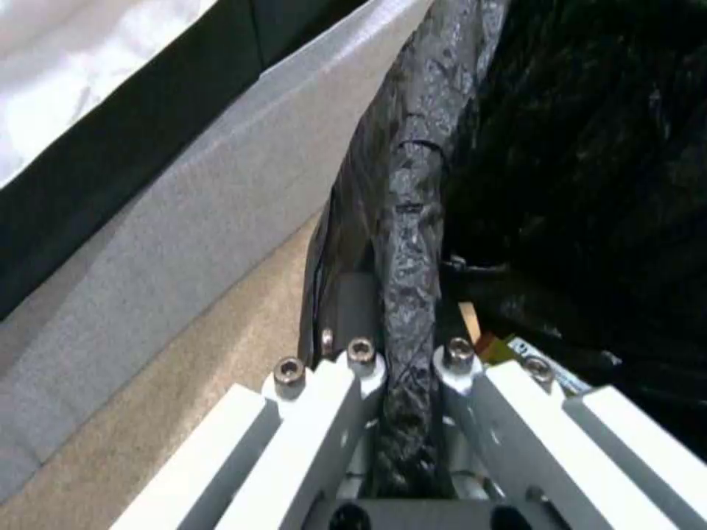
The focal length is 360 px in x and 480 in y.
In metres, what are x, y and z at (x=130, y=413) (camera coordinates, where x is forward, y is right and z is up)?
(0.424, -0.265, -0.134)

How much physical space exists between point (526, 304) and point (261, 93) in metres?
0.321

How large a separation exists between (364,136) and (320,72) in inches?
13.67

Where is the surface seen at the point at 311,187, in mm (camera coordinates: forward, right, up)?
(529, -61, 84)

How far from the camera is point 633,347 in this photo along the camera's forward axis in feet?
0.753

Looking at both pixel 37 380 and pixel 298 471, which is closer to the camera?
pixel 298 471

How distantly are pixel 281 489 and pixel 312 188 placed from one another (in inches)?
19.06

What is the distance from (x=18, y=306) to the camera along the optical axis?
0.275 m

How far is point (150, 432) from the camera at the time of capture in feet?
1.362

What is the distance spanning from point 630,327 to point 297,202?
1.318ft

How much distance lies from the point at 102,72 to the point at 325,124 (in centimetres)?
29.9

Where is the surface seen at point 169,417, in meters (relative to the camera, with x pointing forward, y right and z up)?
(0.423, -0.218, -0.138)

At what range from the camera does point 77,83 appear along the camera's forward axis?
0.693 ft

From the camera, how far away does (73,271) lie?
12.61 inches

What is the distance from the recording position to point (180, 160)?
0.358 meters

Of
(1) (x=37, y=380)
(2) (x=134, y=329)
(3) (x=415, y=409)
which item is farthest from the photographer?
(2) (x=134, y=329)

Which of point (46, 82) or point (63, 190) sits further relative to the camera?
point (63, 190)

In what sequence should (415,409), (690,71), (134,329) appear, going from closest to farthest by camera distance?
(415,409), (690,71), (134,329)

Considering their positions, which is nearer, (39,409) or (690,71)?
(690,71)

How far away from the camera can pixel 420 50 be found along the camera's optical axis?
11.5cm

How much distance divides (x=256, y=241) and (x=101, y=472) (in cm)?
26.7

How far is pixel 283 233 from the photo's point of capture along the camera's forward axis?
1.740 ft

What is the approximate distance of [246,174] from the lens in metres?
0.426
